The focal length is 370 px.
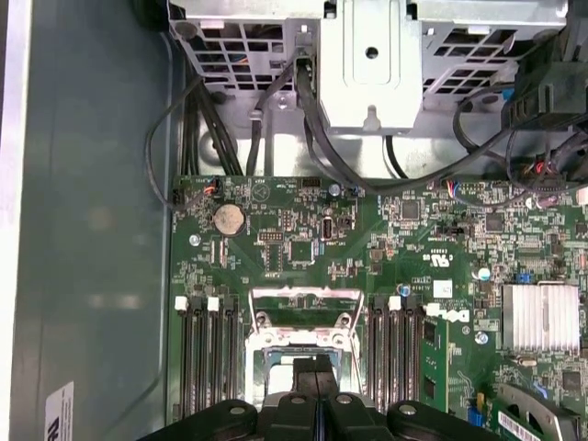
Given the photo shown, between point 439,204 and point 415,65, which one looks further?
point 439,204

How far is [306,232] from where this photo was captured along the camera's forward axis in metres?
0.248

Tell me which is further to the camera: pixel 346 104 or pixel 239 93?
pixel 239 93

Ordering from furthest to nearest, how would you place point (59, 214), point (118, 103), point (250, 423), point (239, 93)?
point (239, 93)
point (118, 103)
point (59, 214)
point (250, 423)

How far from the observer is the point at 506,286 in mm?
241

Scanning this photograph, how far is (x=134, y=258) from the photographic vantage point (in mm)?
196

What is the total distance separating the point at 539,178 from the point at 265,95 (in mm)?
194

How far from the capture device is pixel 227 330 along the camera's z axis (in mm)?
243

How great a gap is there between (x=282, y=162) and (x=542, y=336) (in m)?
0.209

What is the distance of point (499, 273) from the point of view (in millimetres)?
247

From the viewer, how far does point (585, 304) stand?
24.5 cm

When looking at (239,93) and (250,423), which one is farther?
(239,93)

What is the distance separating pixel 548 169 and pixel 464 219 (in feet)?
0.213

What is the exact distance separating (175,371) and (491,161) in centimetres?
26.5

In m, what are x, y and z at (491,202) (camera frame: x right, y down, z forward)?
(0.137, -0.015, 0.249)

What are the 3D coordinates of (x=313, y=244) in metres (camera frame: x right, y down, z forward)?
(0.015, 0.014, 0.247)

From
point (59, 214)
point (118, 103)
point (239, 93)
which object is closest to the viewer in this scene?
point (59, 214)

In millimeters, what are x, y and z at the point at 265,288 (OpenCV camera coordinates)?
(-18, 43, 246)

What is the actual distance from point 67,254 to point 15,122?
49 mm

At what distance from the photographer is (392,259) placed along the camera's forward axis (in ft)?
0.811

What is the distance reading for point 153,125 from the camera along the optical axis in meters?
0.213

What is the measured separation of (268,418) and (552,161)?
24.4cm

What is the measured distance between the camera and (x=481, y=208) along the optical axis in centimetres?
24.9
